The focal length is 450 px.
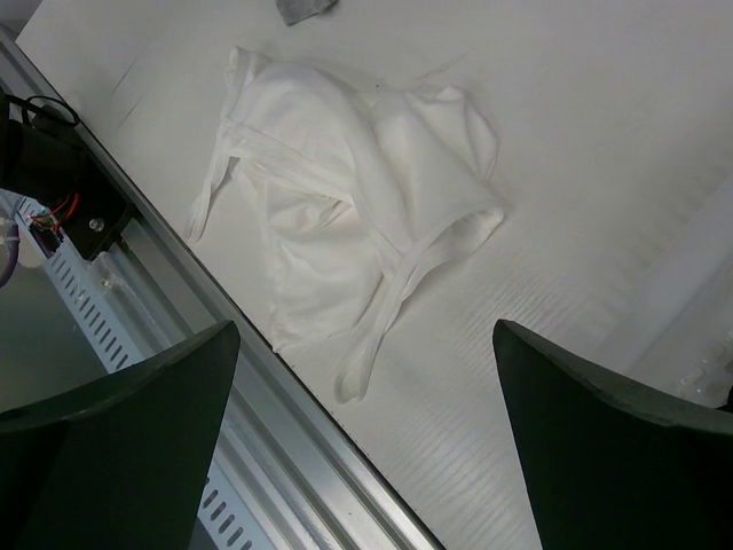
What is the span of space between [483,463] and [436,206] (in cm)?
15.9

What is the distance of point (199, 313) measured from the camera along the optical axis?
0.367m

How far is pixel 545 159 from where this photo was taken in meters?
0.288

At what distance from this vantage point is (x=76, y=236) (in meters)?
0.425

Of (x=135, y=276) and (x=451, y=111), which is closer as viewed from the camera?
(x=451, y=111)

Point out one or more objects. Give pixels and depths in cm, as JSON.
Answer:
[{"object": "white table", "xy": [597, 114], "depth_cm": 28.1}]

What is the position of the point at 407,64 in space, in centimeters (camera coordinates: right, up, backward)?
(3.0, 16.4, -33.8)

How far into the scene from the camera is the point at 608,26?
0.288 m

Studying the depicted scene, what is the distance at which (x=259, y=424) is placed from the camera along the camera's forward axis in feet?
1.079

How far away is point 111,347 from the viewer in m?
0.396

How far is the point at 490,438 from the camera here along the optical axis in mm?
270

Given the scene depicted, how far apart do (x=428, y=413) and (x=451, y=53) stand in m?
0.256

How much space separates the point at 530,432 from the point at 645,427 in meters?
0.053

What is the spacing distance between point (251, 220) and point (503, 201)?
198mm

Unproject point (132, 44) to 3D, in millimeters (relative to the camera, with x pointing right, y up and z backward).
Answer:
(-248, 249, -465)

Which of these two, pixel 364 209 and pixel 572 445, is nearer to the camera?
pixel 572 445

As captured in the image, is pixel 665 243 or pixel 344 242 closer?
pixel 665 243

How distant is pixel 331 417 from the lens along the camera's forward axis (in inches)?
12.27
